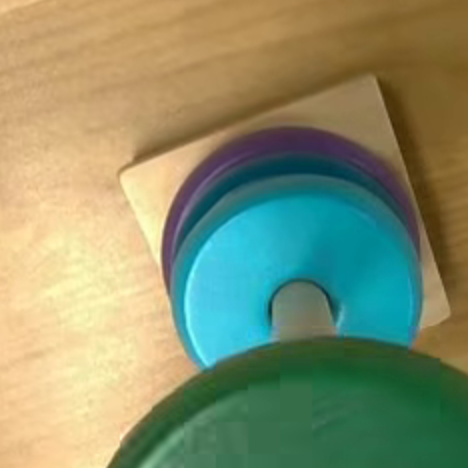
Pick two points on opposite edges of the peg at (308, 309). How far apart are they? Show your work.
Real size ≈ 1.5 cm
Endpoints: (270, 313), (330, 307)
Size in the image = √((330 - 270)² + (313 - 307)²) = 60 px
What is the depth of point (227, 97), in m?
0.25
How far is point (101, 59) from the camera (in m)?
0.24
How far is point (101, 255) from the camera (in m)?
0.27
